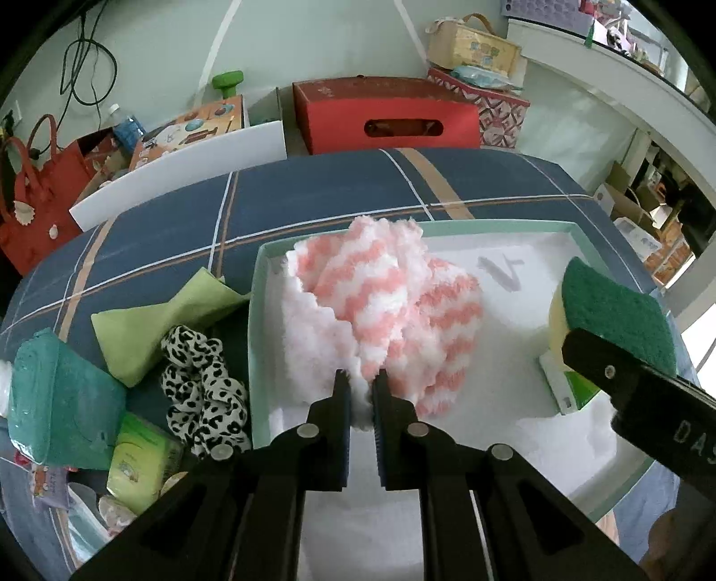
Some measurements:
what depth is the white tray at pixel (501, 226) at ~7.9 inches
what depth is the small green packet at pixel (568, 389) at ~5.1 inches
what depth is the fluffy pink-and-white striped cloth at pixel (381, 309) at ~4.7 inches
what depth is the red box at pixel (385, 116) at ~14.8 inches
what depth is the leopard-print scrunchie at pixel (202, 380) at ~5.1 inches
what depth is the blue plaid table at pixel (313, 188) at ~10.4 inches
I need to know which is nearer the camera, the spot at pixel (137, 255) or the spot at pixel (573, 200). the spot at pixel (137, 255)
